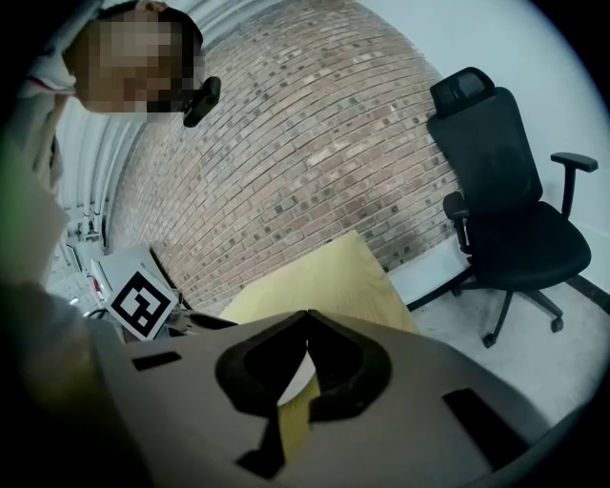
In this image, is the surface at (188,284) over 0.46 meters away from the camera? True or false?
True.
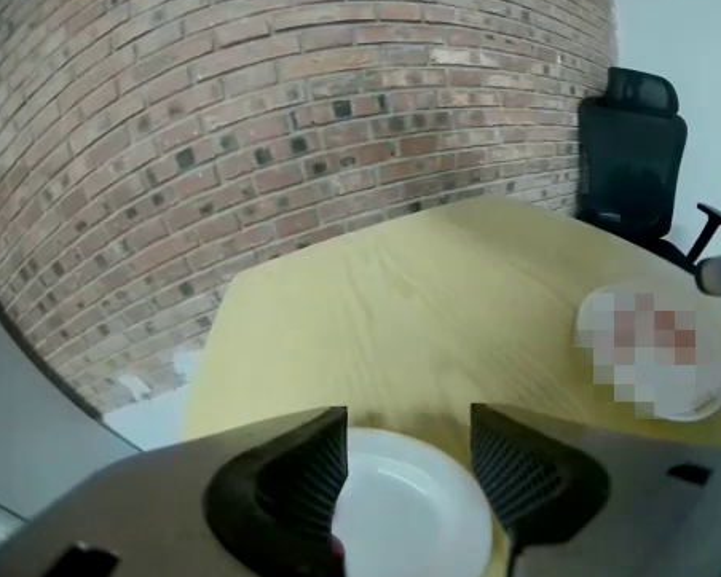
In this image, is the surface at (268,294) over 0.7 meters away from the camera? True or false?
False.
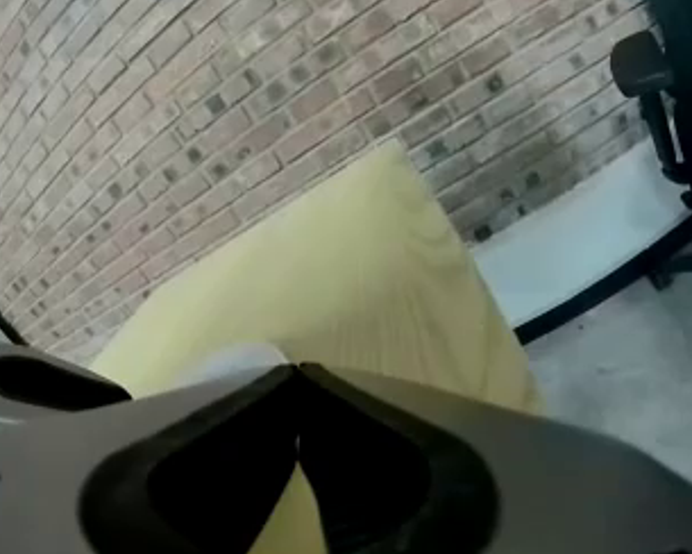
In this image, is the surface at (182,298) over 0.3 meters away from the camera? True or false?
True.
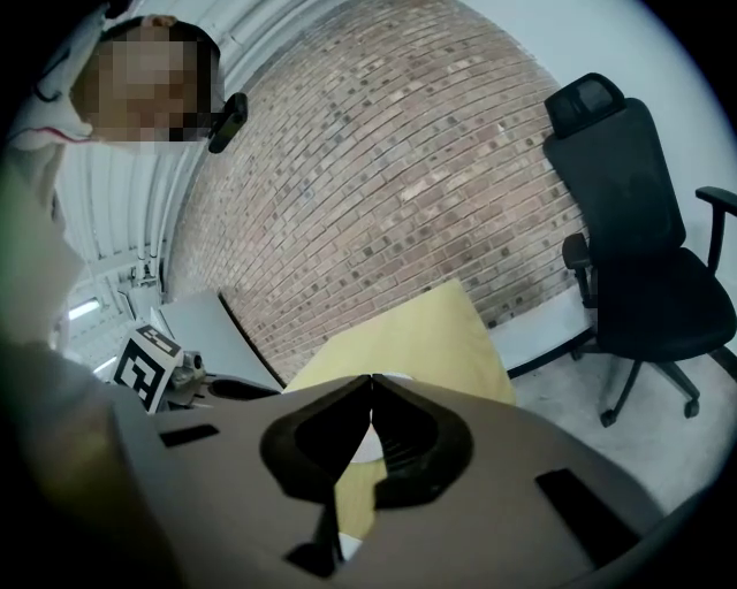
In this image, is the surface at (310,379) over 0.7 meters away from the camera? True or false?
False.
